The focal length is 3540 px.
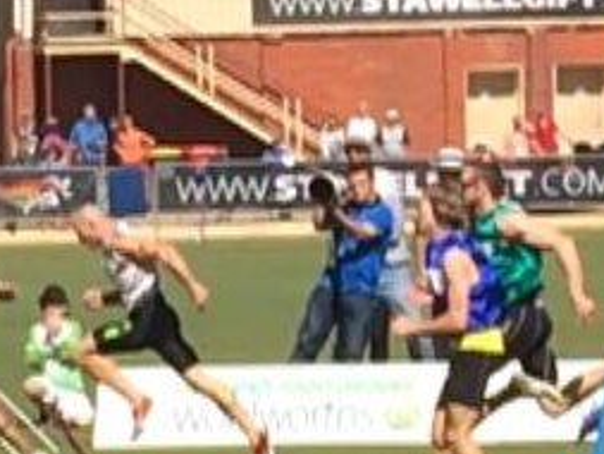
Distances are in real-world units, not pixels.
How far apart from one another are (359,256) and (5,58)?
114 ft

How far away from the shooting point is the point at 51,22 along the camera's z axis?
57.0 m

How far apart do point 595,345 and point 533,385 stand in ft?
36.4

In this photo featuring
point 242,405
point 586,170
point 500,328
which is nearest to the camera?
point 500,328

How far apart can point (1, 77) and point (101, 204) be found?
12371 millimetres

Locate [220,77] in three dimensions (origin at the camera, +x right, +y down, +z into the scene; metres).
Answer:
(-1.28, -2.36, 55.91)

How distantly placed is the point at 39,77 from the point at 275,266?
702 inches

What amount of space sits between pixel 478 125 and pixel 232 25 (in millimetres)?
4229

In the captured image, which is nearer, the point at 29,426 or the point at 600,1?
the point at 29,426

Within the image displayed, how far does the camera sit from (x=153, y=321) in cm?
2046

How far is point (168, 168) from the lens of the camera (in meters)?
47.0

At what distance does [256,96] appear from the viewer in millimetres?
55759

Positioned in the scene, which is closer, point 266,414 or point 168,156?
point 266,414

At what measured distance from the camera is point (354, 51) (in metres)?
56.0

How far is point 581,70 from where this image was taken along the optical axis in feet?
185

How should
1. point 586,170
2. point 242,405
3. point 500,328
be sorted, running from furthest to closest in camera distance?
point 586,170, point 242,405, point 500,328

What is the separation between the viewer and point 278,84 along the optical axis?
184 feet

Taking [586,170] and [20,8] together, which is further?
[20,8]

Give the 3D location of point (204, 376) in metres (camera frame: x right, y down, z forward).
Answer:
(-0.57, 0.86, 20.49)

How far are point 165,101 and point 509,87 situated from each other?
5495mm

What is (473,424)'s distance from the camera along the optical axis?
17115 millimetres

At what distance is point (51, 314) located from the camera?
22417mm

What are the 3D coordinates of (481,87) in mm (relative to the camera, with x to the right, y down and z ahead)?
(2849, -2222, 56335)
